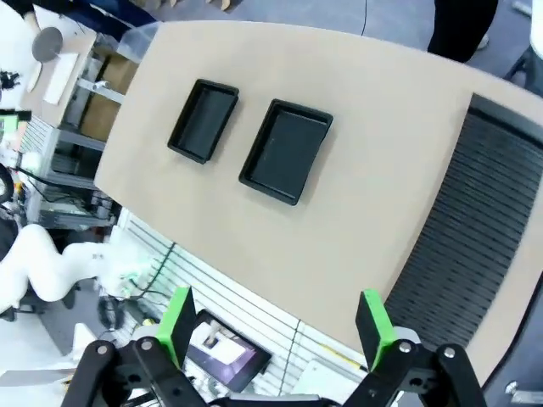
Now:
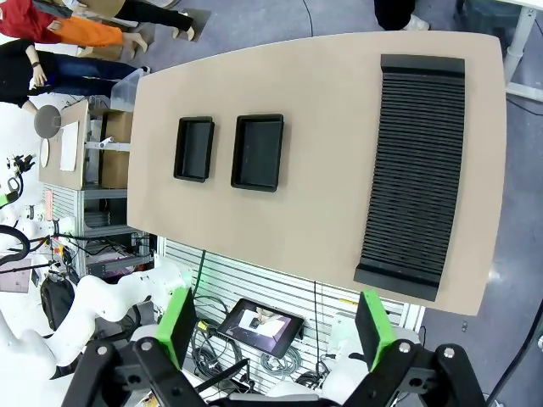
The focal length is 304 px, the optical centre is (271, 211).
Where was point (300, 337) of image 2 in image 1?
[262, 372]
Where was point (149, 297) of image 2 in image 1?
[96, 277]
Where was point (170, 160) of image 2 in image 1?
[168, 125]
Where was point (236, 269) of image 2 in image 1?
[205, 273]
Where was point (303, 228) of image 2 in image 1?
[314, 259]
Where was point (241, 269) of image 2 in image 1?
[211, 275]
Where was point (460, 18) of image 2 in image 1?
hidden
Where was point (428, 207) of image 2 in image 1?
[471, 280]
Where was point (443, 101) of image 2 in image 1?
[520, 168]
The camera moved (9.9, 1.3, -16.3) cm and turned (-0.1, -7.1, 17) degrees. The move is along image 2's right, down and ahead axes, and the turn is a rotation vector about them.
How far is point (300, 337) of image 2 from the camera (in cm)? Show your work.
In image 1: (262, 372)
Lens distortion: too large to triangulate
Depth by eye ≈ 89.0 cm
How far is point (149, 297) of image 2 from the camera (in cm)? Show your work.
In image 1: (96, 277)
Lens distortion: too large to triangulate
Depth by eye ≈ 106.6 cm
